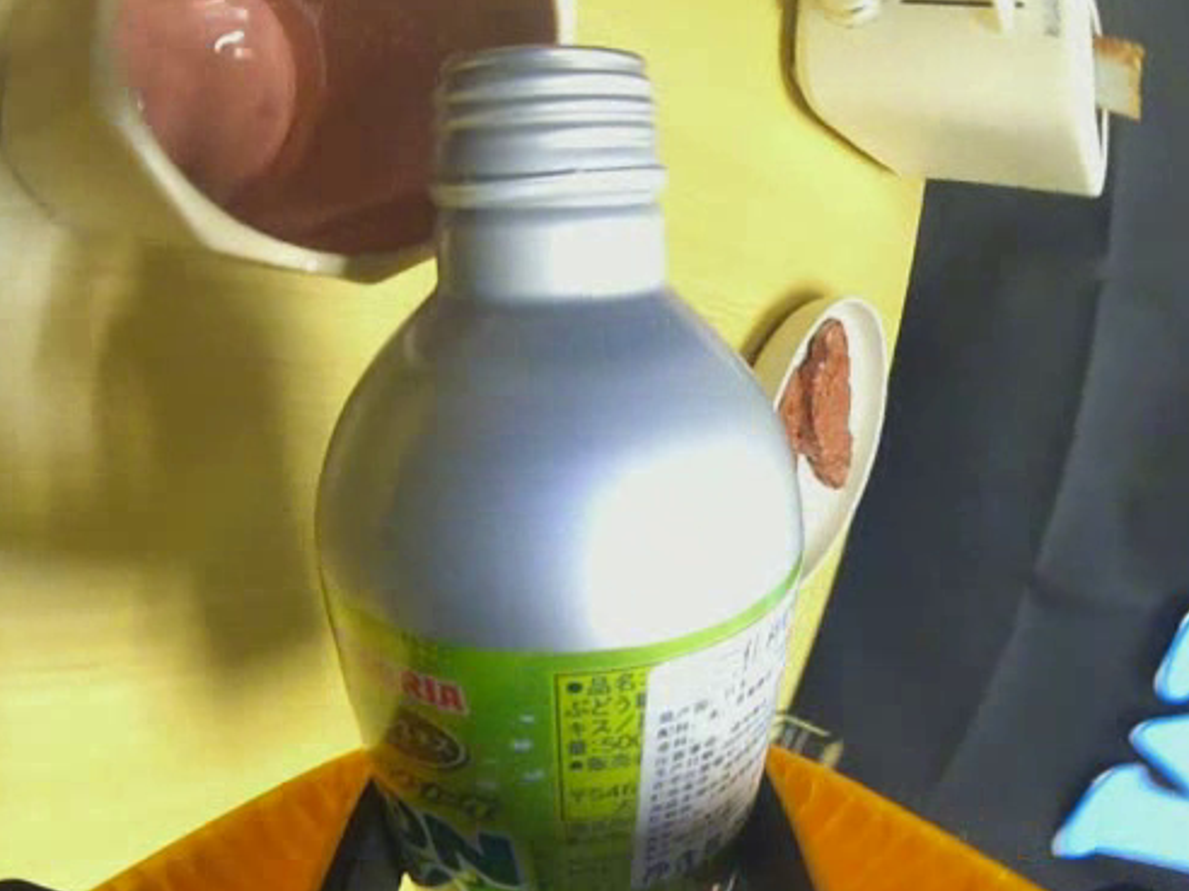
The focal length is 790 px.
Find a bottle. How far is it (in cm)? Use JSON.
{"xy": [559, 484], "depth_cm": 7.7}
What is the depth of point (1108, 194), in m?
0.556
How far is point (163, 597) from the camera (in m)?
0.238
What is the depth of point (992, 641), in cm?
64.1
